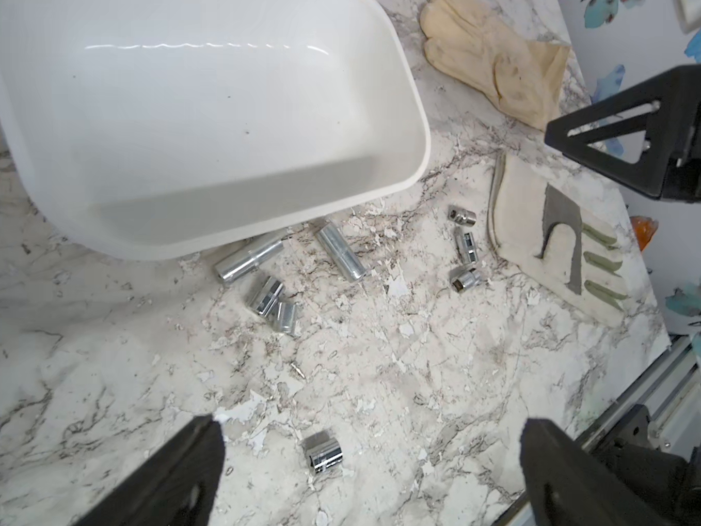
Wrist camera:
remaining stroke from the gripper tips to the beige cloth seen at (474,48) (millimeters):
416
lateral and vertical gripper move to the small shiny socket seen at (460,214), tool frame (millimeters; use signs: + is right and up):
[96, -58]
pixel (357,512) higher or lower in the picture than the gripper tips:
lower
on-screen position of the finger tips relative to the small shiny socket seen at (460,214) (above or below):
below
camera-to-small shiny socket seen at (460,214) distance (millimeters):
366
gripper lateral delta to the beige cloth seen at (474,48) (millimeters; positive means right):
129
